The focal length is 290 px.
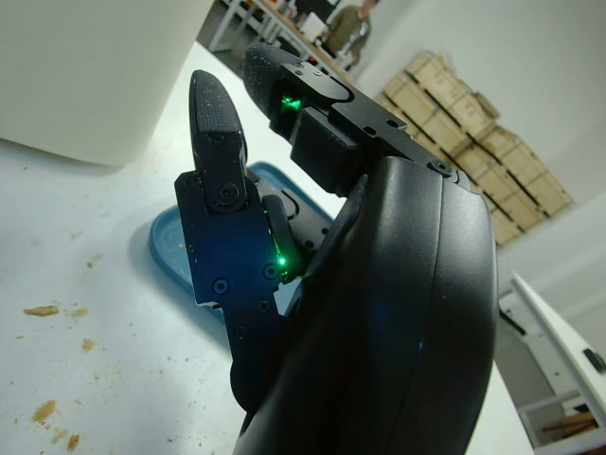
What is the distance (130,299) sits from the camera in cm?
16.6

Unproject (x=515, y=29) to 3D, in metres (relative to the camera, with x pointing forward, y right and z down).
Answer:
(2.288, 1.816, -1.596)

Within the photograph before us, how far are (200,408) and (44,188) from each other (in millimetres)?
161

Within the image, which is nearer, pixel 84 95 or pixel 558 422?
pixel 84 95

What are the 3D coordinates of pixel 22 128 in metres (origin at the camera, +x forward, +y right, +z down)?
(0.165, -0.161, -0.056)

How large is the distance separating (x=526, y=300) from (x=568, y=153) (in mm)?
2345

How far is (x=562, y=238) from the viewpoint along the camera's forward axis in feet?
8.398

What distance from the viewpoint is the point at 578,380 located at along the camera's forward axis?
96.1 centimetres

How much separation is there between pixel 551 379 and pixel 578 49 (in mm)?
2841

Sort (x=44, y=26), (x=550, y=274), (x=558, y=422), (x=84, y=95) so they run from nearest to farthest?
(x=44, y=26), (x=84, y=95), (x=558, y=422), (x=550, y=274)

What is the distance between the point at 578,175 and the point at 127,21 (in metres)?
3.610

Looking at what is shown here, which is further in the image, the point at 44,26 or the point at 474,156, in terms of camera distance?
the point at 474,156

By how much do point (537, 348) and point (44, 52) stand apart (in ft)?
12.228

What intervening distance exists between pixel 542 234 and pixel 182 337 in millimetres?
3459

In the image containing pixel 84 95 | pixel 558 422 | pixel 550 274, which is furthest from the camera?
pixel 550 274

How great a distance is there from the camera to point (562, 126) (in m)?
2.511

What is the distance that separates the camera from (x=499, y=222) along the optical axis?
2593 millimetres

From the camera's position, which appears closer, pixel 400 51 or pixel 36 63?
pixel 36 63

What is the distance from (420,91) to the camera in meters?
2.427

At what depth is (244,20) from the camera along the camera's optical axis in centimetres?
266.8

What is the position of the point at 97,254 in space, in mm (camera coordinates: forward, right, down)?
(170, -118, 18)

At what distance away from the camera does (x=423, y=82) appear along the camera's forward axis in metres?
2.394

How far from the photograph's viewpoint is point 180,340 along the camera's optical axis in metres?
0.169
